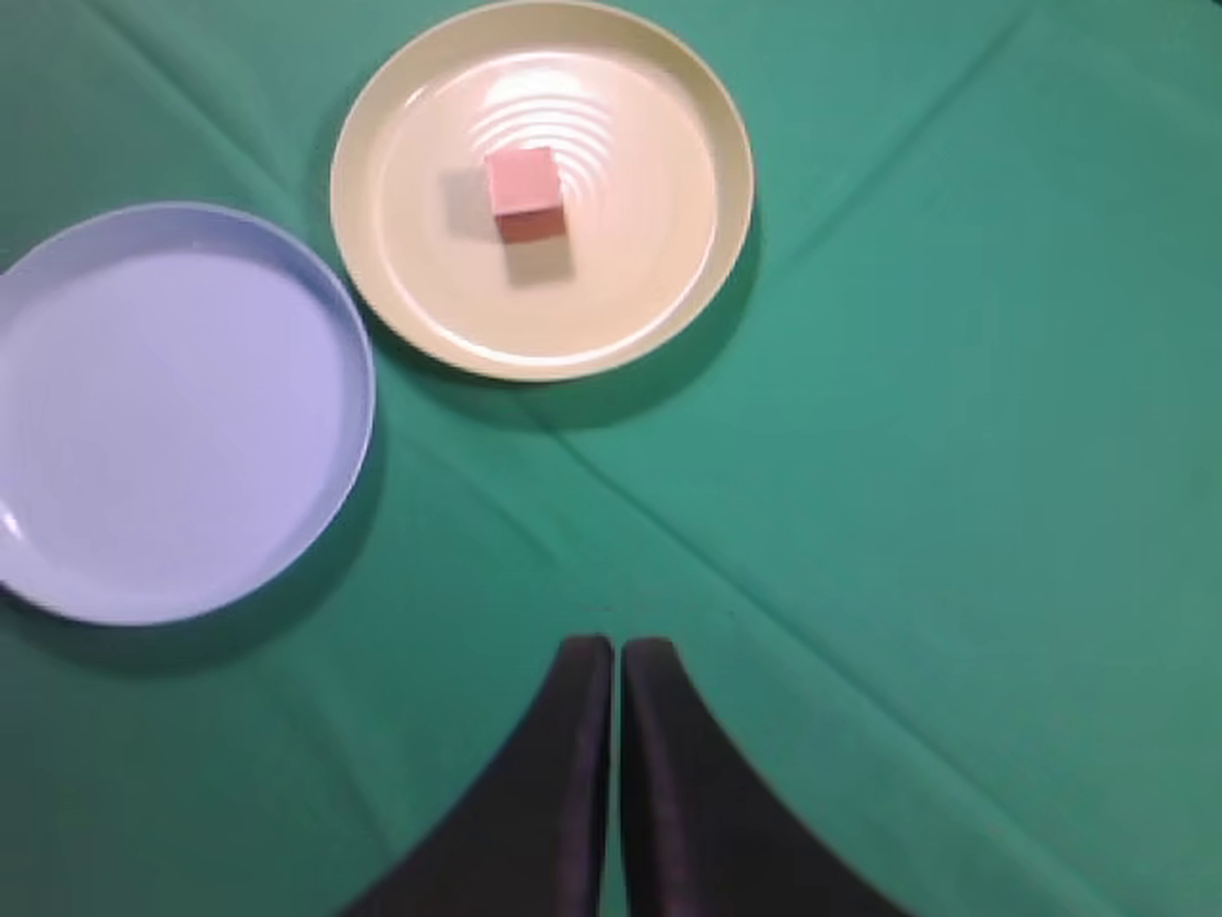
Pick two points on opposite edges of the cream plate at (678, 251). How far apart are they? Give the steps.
True size: about 18.7 cm
Opposite edges: (331, 191), (753, 191)
Size in pixels = 753 - 331 = 422 px
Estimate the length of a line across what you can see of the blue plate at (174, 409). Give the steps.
True size: about 18.3 cm
Opposite edges: (188, 203), (188, 618)
Size in pixels = 618 - 203 = 415 px
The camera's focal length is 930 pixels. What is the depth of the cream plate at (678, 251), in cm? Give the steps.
Distance from the camera = focal length * true size / size in pixels = 930 * 18.7 / 422 = 41.2 cm
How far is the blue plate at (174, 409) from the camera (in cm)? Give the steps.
Distance from the camera = focal length * true size / size in pixels = 930 * 18.3 / 415 = 41.0 cm
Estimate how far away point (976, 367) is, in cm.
40.7
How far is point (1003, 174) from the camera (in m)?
0.43
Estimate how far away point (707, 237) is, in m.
0.42
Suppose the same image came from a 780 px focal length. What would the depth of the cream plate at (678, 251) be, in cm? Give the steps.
Distance from the camera = focal length * true size / size in pixels = 780 * 18.7 / 422 = 34.6 cm
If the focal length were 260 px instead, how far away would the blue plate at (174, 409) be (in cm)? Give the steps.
Distance from the camera = focal length * true size / size in pixels = 260 * 18.3 / 415 = 11.5 cm
